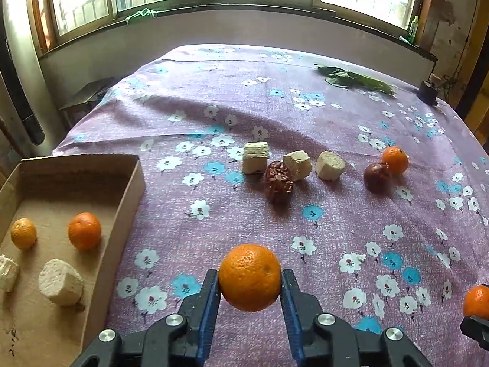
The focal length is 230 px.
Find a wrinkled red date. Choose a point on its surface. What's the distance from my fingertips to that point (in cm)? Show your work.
Where the fingertips would meet: pixel (250, 275), depth ≈ 13.1 cm
Wrinkled red date: pixel (279, 179), depth ≈ 19.8 cm
Ahead = object depth - fingertip depth = 19.8 - 13.1 = 6.7 cm
Right of the fingertips ≈ 2.5 cm
Down from the fingertips ≈ -6.7 cm
Distance = √(ahead² + right² + down²) = √(6.7² + 2.5² + (-6.7)²) = 9.8 cm
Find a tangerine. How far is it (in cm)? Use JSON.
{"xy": [250, 281], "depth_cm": 10.3}
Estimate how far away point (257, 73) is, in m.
0.40
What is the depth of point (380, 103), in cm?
37.2
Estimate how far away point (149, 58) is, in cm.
104.5
